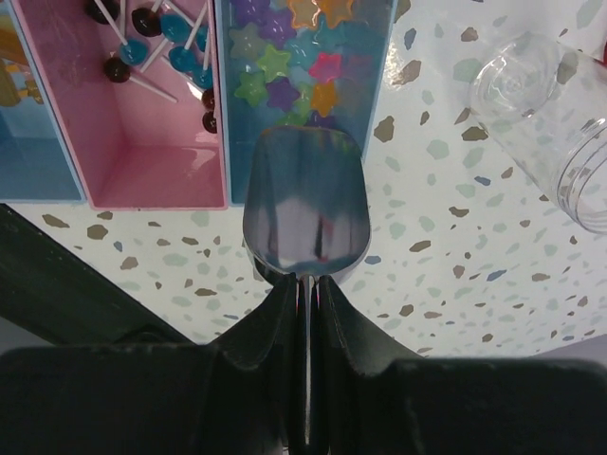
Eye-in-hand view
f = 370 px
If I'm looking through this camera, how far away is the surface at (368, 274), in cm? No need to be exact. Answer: Around 37 centimetres.
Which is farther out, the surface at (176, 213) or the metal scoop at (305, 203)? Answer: The surface at (176, 213) is the farther one.
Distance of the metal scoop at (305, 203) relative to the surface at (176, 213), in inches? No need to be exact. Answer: approx 7 inches
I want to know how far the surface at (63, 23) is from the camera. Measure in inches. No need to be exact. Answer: Depth: 7 inches.
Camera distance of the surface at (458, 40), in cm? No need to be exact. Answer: That's 23 centimetres.
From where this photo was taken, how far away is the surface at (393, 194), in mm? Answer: I'd estimate 305 millimetres.
